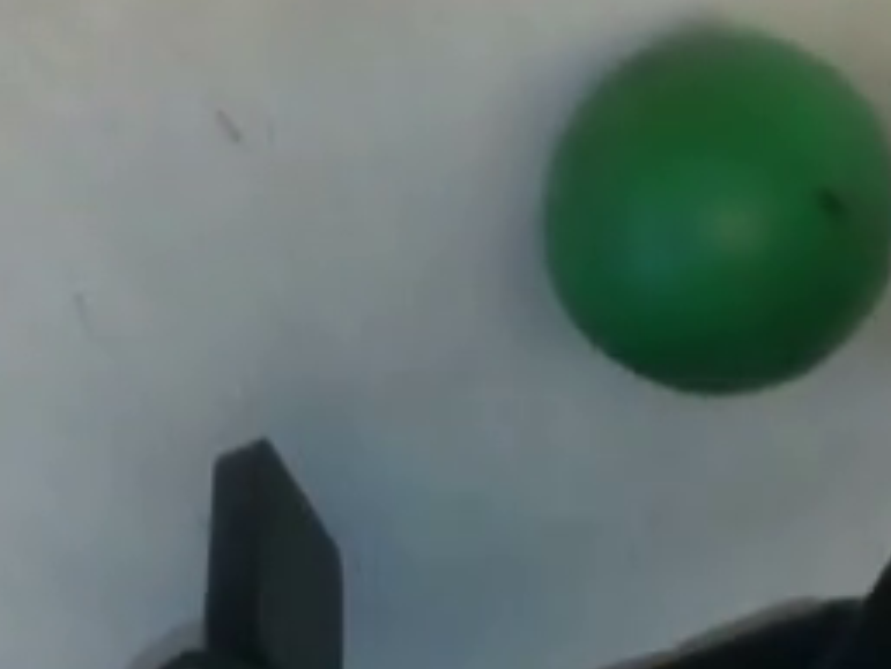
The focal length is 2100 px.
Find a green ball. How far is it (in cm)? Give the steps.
Position in the image: (726, 213)
Edge pixels: (722, 29), (722, 389)
Apparent size = 389 - 29 = 360 px
Real size ≈ 4.2 cm
Depth = focal length · real size / apparent size = 2100 · 4.2 / 360 = 24.5 cm
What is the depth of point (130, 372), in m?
0.31
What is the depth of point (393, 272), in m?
0.29
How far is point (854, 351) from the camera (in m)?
0.30
